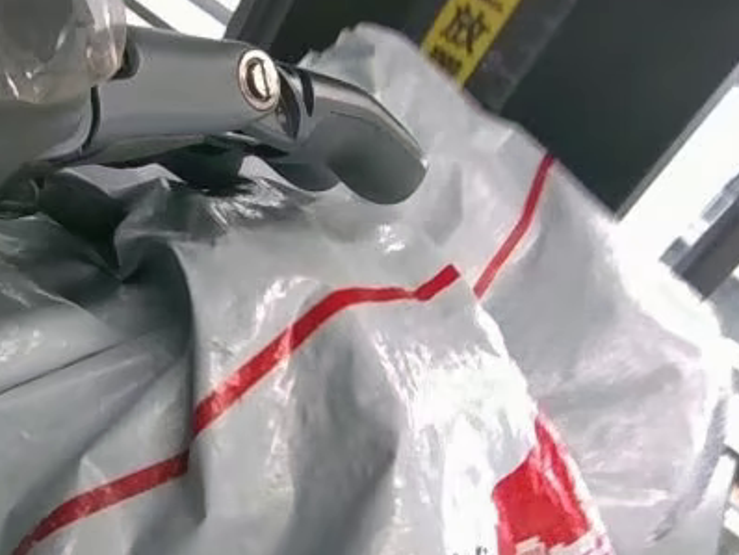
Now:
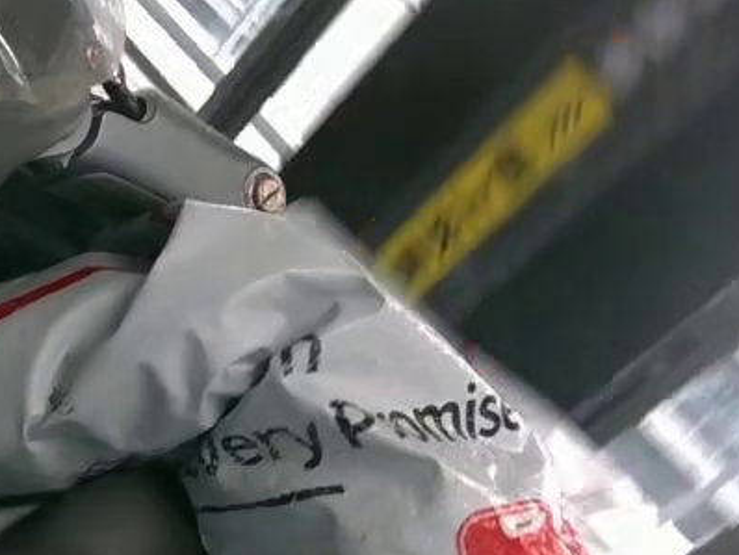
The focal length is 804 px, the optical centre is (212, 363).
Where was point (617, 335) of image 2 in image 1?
[666, 78]
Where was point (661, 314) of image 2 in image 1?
[711, 43]
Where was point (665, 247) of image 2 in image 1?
out of view
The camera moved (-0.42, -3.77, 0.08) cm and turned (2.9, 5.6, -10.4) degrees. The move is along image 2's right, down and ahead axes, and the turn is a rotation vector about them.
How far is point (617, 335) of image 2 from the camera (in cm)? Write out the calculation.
Same point in image 1: (666, 78)
Lens distortion: small
Without the rotation = (666, 78) rotated by (-2.9, -5.6, 10.4) degrees = (599, 210)
Shift in y = 210 - 335 = -125 px
Pixels from centre = 210 - 363 = -153 px
Depth = (focal length × move down - pixels from centre × move ahead) / shift = (804 × (-3.77) - (-153) × 0.08) / (-125) = (-3031.08 - (-12.24)) / (-125) = -3018.84 / (-125) = 24.2 cm
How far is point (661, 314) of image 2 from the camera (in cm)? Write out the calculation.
Same point in image 1: (711, 43)
Lens distortion: small
Without the rotation = (711, 43) rotated by (-2.9, -5.6, 10.4) degrees = (643, 186)
Shift in y = 186 - 314 = -128 px
Pixels from centre = 186 - 363 = -177 px
Depth = (focal length × move down - pixels from centre × move ahead) / shift = (804 × (-3.77) - (-177) × 0.08) / (-128) = (-3031.08 - (-14.16)) / (-128) = -3016.92 / (-128) = 23.6 cm
